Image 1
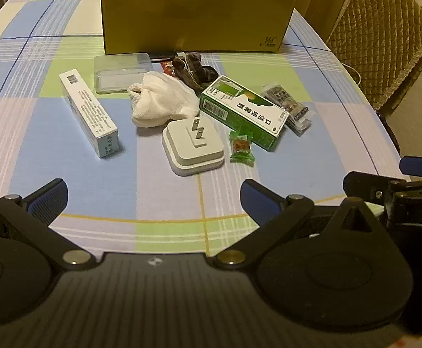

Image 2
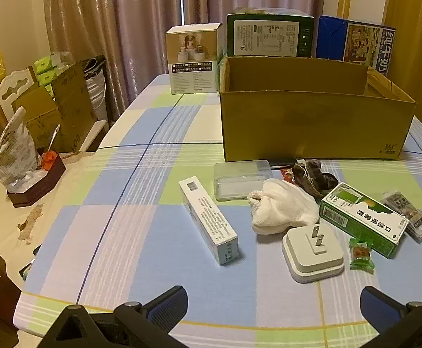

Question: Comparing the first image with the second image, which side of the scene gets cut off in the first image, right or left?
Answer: Left.

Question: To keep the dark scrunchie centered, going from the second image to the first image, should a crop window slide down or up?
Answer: Up.

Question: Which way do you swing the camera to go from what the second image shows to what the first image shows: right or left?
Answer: Right.

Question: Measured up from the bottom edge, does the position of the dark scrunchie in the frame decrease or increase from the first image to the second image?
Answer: Decrease.

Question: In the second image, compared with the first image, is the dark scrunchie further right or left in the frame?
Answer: Right.

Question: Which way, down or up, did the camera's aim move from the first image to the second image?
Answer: Up.

